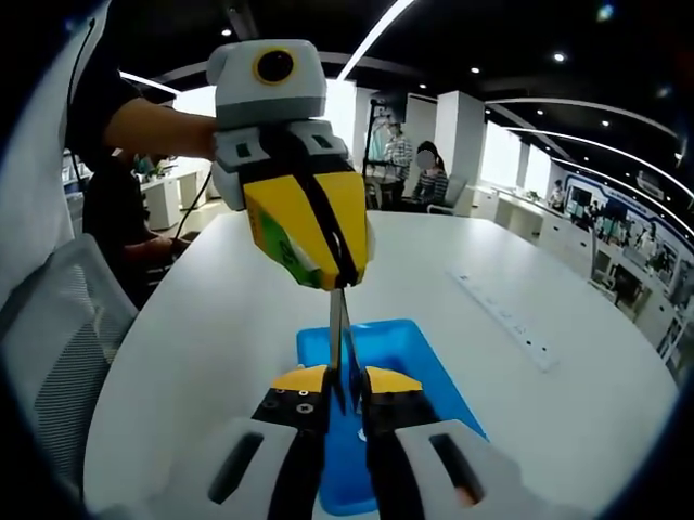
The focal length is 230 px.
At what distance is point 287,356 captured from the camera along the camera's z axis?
0.236 m

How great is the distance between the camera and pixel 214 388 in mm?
179

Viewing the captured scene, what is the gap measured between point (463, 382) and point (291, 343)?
20.6 centimetres

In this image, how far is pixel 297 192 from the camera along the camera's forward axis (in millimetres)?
80

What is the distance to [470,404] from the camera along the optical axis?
184 millimetres

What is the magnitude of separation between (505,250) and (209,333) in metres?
0.783

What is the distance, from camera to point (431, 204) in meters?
2.035

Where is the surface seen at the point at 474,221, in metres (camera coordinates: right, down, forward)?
(0.555, -0.191, 0.891)

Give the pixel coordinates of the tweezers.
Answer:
(337, 325)

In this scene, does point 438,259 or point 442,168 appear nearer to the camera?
point 438,259

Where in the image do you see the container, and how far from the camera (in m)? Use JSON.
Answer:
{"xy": [408, 358], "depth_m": 0.225}

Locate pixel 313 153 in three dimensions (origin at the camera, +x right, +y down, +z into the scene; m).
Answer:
(-0.018, -0.057, 0.106)

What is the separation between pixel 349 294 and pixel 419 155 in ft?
6.929

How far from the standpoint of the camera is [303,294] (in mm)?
345

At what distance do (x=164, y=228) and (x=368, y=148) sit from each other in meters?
2.937

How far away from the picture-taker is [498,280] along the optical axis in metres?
0.431

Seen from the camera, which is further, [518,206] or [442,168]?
[518,206]

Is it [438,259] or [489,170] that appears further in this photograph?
[489,170]

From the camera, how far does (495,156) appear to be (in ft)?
13.228
